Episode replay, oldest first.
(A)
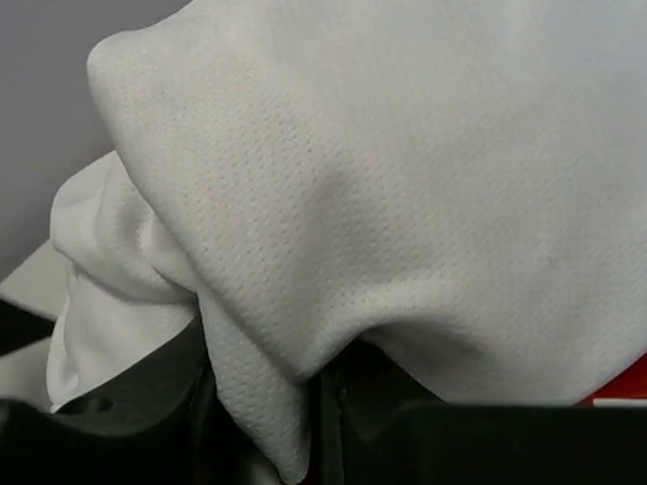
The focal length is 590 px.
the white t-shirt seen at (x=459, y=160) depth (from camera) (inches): 3.7
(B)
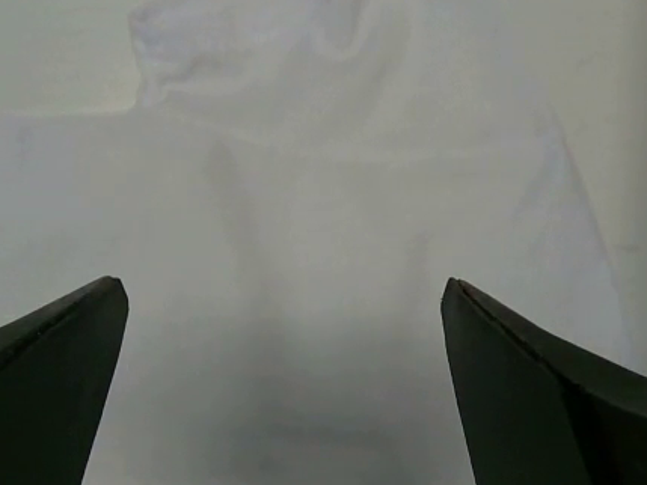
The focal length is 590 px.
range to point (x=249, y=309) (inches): 10.2
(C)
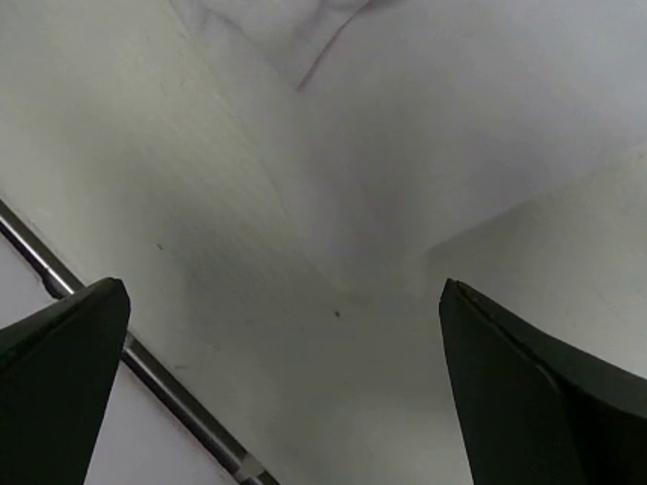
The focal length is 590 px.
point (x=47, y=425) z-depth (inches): 4.1
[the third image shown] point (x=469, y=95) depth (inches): 5.7
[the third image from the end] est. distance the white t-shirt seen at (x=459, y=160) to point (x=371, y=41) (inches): 1.0
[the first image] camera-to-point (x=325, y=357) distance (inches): 3.6
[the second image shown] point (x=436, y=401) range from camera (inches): 10.1
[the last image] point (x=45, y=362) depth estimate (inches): 4.1
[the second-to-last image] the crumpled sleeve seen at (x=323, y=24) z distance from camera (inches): 10.6
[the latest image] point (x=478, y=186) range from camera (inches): 6.0
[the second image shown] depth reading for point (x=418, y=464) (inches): 10.1
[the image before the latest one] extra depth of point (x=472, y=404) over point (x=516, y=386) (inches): 1.0
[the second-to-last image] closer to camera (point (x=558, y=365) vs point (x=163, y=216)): point (x=558, y=365)
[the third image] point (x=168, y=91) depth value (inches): 6.5
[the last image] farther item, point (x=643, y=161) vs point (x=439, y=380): point (x=439, y=380)
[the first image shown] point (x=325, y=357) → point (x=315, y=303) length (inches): 0.4
